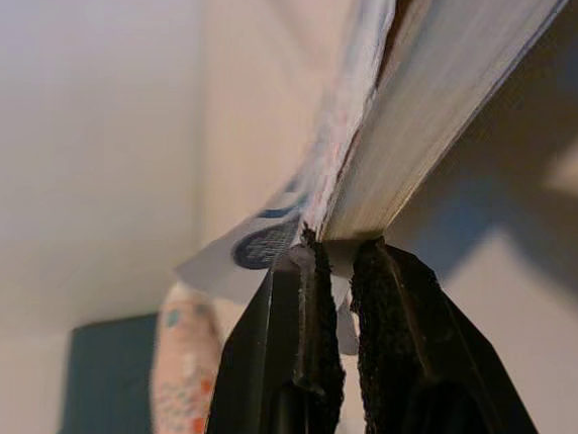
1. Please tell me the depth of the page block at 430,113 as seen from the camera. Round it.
0.07 m
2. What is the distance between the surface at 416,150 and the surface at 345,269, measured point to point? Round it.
0.04 m
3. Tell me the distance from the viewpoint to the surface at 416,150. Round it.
0.07 m
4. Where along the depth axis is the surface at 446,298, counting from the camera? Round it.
0.07 m
